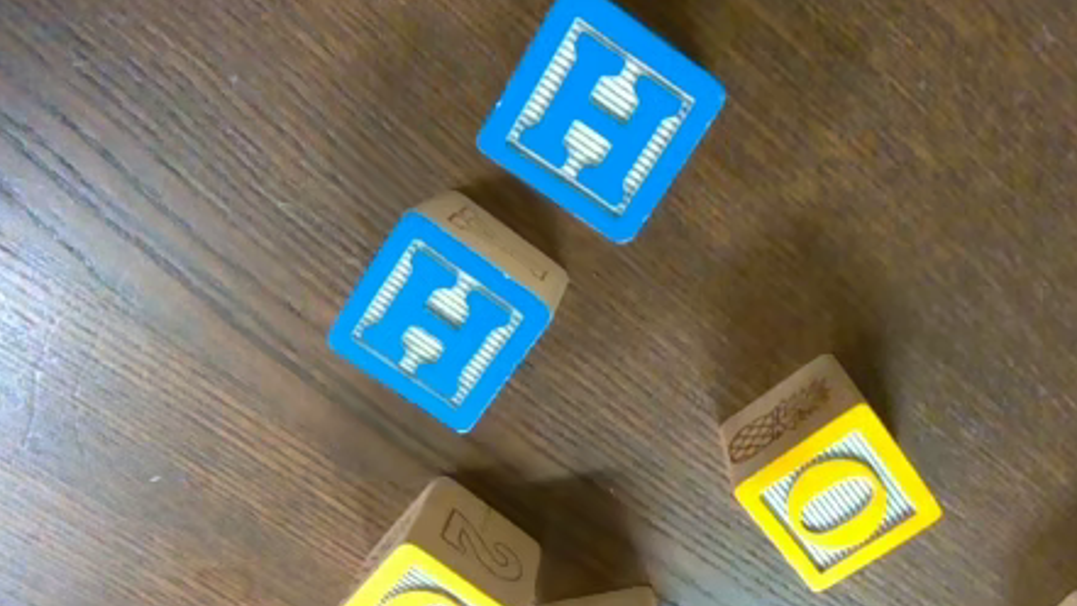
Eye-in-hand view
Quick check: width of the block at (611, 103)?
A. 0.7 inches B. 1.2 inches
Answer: B.
